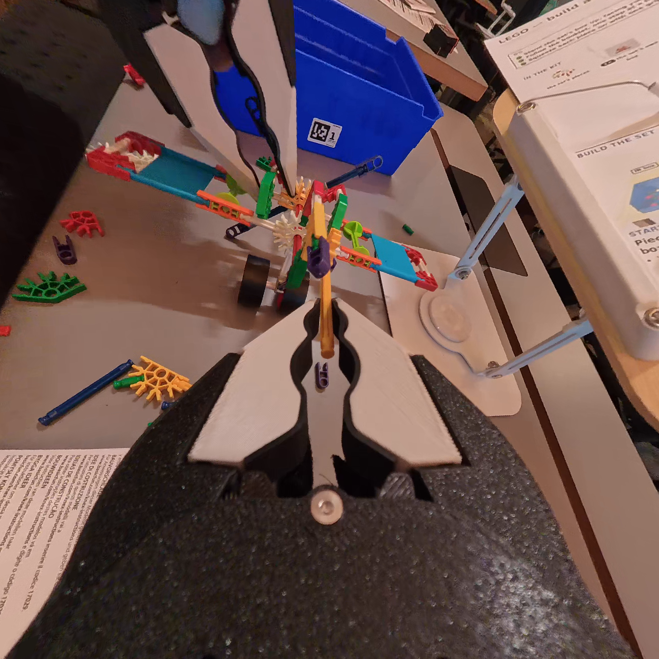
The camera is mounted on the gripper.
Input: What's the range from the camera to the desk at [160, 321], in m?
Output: 0.218 metres
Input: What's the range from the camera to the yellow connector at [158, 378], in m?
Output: 0.194 metres
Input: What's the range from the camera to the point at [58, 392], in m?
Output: 0.176 metres
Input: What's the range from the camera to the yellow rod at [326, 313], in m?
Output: 0.136 metres
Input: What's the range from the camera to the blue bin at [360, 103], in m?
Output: 0.333 metres
